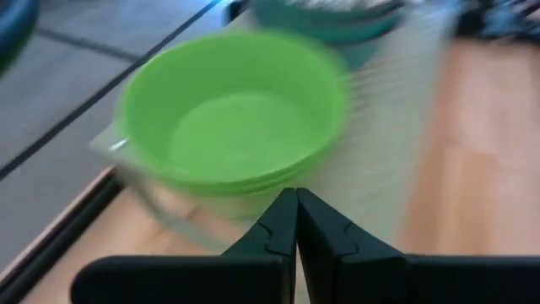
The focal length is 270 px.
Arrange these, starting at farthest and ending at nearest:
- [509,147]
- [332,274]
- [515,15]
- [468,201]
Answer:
[515,15], [509,147], [468,201], [332,274]

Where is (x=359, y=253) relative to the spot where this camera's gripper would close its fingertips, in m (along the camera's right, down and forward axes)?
(0.009, 0.002, -0.051)

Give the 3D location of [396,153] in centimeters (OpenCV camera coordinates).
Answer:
(16.2, -0.2, 35.5)

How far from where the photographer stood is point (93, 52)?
2.045 m

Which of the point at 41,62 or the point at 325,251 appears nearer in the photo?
the point at 325,251

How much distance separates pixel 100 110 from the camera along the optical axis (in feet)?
5.414

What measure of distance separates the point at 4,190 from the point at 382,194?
1779 mm

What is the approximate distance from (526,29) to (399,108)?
309 millimetres

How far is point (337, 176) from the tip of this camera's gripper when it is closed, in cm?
24.1

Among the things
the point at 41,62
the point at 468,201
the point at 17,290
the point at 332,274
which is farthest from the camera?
the point at 41,62

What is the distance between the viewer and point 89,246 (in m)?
0.294

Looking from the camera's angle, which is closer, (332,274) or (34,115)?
(332,274)

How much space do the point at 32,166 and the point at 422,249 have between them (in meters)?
1.812

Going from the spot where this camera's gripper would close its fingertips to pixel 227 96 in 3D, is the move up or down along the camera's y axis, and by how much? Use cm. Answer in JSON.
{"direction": "up", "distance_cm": 6.0}

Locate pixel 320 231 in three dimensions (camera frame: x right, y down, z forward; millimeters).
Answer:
(13, 20, 71)

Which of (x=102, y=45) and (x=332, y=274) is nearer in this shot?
(x=332, y=274)

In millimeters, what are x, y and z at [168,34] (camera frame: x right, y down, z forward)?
(-824, -958, 2156)

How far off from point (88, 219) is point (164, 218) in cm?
8.6

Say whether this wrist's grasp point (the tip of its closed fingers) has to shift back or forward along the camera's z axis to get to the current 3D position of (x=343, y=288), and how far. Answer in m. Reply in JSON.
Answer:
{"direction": "back", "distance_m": 0.053}

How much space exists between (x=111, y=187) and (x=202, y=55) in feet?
0.756

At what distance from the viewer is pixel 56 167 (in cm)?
140.4

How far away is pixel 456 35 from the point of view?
20.05 inches

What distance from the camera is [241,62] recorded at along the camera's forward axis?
18.8cm

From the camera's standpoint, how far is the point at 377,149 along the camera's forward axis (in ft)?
1.184

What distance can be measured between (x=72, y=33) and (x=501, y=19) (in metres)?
2.802

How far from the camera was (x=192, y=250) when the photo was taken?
287mm

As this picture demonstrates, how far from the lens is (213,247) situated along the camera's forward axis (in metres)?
0.287
